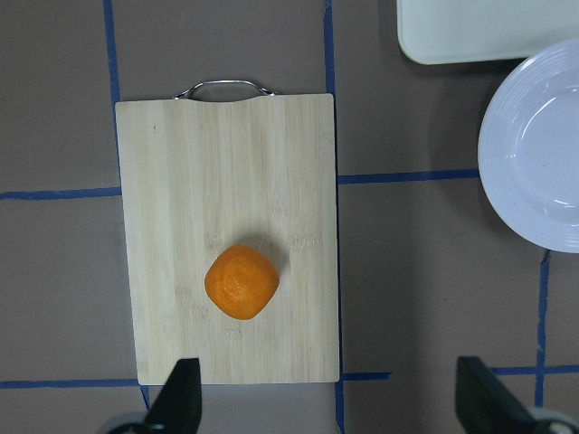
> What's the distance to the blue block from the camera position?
I can't find the blue block in this picture.
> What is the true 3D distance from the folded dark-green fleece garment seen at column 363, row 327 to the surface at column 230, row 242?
No folded dark-green fleece garment in view, so I can't say.
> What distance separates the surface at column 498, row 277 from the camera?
It's 0.484 m away.
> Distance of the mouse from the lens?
I don't see the mouse anywhere in the frame.
